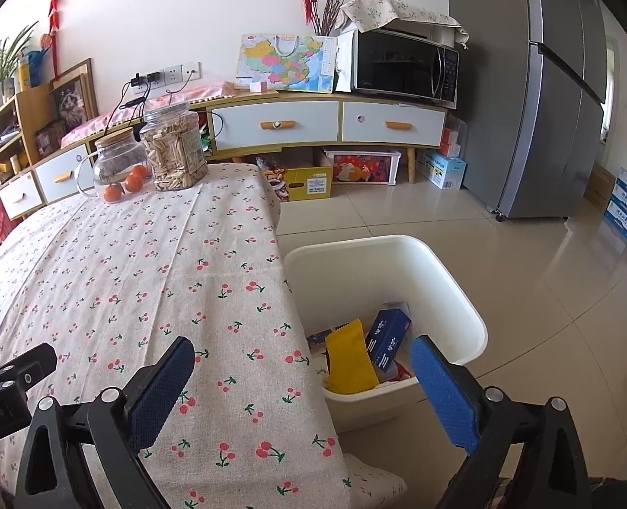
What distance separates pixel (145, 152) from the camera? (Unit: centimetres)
Approximately 41.5 centimetres.
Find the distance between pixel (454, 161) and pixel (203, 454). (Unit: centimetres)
Approximately 136.1 centimetres.
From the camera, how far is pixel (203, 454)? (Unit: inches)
Approximately 5.0 inches.
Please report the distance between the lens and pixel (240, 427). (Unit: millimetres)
Approximately 146 millimetres.
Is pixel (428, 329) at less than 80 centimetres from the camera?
Yes.
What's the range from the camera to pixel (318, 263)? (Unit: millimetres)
Approximately 388 millimetres.
